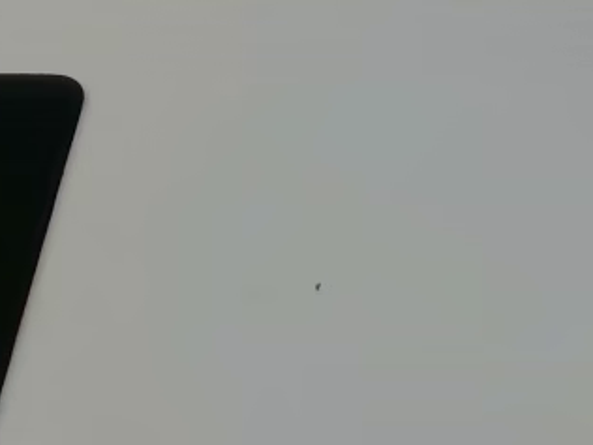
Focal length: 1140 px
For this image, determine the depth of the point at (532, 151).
55.4 cm
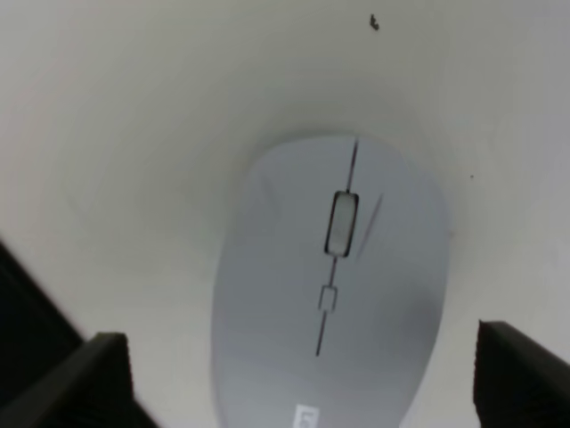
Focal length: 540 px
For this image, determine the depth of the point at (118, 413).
11.1 cm
